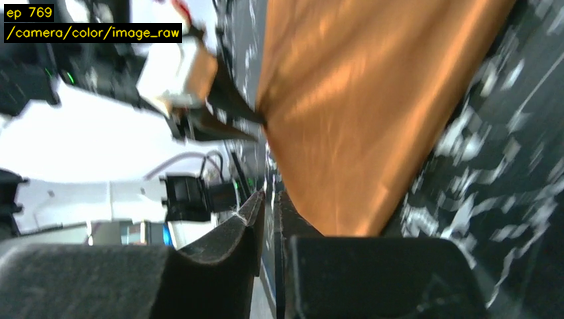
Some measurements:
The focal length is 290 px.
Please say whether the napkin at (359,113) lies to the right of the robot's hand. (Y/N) Y
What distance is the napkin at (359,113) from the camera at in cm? 18.7 centimetres
